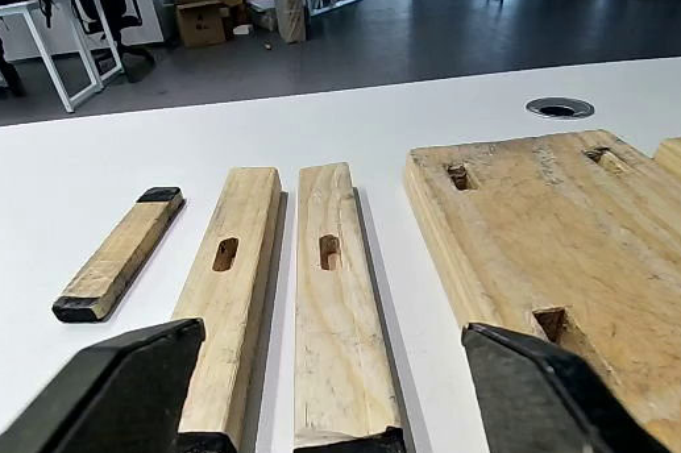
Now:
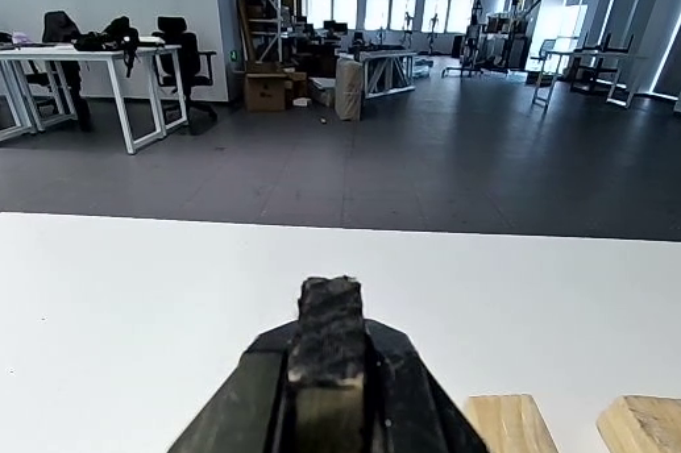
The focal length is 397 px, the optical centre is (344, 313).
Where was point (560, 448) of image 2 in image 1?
[370, 196]
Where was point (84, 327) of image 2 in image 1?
[14, 187]
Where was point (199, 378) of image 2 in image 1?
[105, 200]
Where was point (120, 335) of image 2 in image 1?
[43, 187]
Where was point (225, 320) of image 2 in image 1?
[127, 167]
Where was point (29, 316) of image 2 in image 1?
out of view
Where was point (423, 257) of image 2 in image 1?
[302, 106]
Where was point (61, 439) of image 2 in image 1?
[4, 245]
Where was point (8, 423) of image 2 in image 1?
out of view
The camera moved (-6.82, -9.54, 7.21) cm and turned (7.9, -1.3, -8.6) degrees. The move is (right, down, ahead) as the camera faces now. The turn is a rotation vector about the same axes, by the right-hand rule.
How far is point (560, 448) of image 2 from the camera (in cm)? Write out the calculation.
Match in image 1: (370, 196)
Lens distortion: small
Corrected for the turn = (370, 196) rotated by (-7.9, 1.3, 8.6) degrees = (391, 259)
Parallax in y = 259 − 448 = -189 px
Pixels from centre = 259 − 313 = -54 px
Depth = (focal length × move down − pixels from centre × move ahead) / parallax = (397 × (-9.54) − (-54) × 7.21) / (-189) = (-3787.38 − (-389.34)) / (-189) = -3398.04 / (-189) = 18.0 cm
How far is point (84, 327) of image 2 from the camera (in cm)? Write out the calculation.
Match in image 1: (14, 187)
Lens distortion: small
Corrected for the turn = (14, 187) rotated by (-7.9, 1.3, 8.6) degrees = (59, 203)
Parallax in y = 203 − 327 = -124 px
Pixels from centre = 203 − 313 = -110 px
Depth = (focal length × move down − pixels from centre × move ahead) / parallax = (397 × (-9.54) − (-110) × 7.21) / (-124) = (-3787.38 − (-793.1)) / (-124) = -2994.28 / (-124) = 24.1 cm
